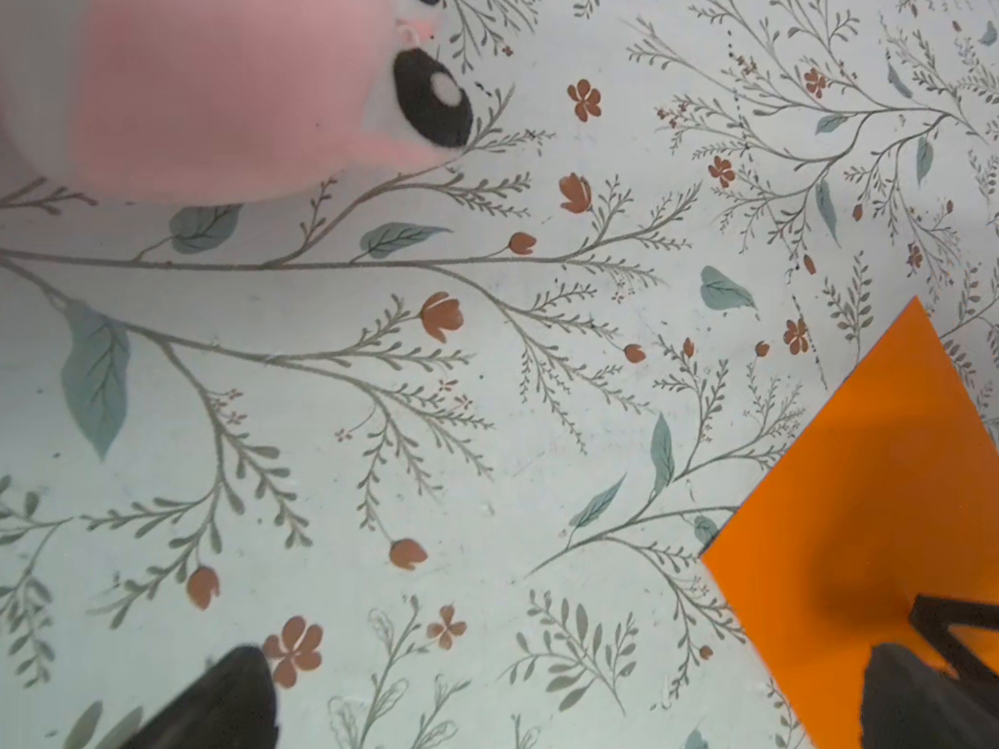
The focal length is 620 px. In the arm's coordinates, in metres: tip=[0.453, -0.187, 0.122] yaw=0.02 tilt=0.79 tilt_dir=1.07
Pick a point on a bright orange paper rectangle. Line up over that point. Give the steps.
Bright orange paper rectangle: pixel (883, 514)
Going straight down, the gripper lands at: (400, 567)
Error right in the picture ~ 0.234 m
Error up in the picture ~ 0.003 m
Picture right, in the arm's axes = (cos(yaw), sin(yaw)) = (cos(0.02), sin(0.02)) = (1.000, 0.020)
Picture up, in the arm's axes = (-sin(yaw), cos(yaw)) = (-0.020, 1.000)
Move = error right * picture right + error up * picture up = 0.234 * (1.000, 0.020) + 0.003 * (-0.020, 1.000) = (0.234, 0.008) m
Goal = tip + move = (0.453, -0.187) + (0.234, 0.008) = (0.687, -0.179) m
Length of the move = sqrt(0.234**2 + 0.008**2) = 0.234 m
Lined up before the move (within 0.02 m)? 0.234 >= 0.02, so no
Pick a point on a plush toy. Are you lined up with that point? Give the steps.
Plush toy: pixel (191, 1)
Going straight down, the gripper lands at: (400, 567)
Error right in the picture ~ -0.062 m
Error up in the picture ~ 0.112 m
Picture right, in the arm's axes = (cos(yaw), sin(yaw)) = (cos(0.02), sin(0.02)) = (1.000, 0.020)
Picture up, in the arm's axes = (-sin(yaw), cos(yaw)) = (-0.020, 1.000)
Move = error right * picture right + error up * picture up = -0.062 * (1.000, 0.020) + 0.112 * (-0.020, 1.000) = (-0.064, 0.111) m
Goal = tip + move = (0.453, -0.187) + (-0.064, 0.111) = (0.389, -0.076) m
Length of the move = sqrt((-0.064)**2 + 0.111**2) = 0.128 m
Lined up (within 0.02 m)? 0.128 >= 0.02, so no
